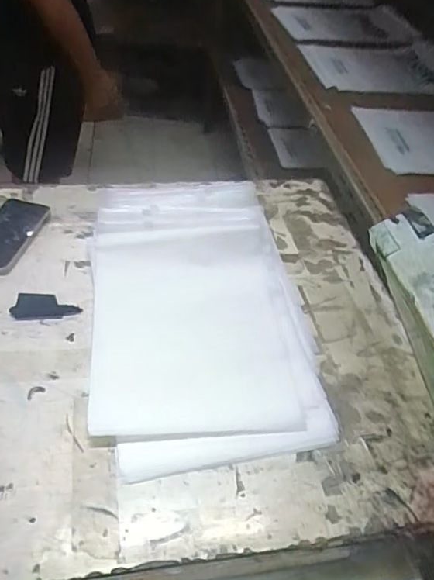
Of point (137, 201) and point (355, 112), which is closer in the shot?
point (137, 201)

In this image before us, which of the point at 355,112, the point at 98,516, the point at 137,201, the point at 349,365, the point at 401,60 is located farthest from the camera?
the point at 401,60

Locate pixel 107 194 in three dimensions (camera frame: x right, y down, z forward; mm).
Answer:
(-186, -163, 858)

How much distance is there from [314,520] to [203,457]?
13.2 centimetres

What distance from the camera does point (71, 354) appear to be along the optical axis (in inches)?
25.52

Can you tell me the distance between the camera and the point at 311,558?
0.514 m

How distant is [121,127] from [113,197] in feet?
5.114

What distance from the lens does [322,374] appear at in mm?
665

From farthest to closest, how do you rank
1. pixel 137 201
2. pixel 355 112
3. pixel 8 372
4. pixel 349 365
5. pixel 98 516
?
pixel 355 112, pixel 137 201, pixel 349 365, pixel 8 372, pixel 98 516

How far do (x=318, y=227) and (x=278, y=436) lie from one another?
0.412m

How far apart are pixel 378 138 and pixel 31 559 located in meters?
0.937

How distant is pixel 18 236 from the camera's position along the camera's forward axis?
775 millimetres

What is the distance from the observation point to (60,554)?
0.485 metres

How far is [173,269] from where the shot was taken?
2.437ft

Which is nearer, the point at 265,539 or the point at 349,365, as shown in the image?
the point at 265,539

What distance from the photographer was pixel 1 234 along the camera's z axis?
2.542 ft

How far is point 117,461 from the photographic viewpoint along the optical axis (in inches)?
21.88

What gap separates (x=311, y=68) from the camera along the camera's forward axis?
1.315 metres

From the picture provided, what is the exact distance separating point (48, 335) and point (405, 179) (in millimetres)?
705

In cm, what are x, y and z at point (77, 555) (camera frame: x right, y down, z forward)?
(-13.3, 25.4, 48.7)

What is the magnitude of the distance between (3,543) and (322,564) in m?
0.313

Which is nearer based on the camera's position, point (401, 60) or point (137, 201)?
point (137, 201)

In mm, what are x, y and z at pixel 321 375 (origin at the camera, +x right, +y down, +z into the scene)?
(134, 110, 663)
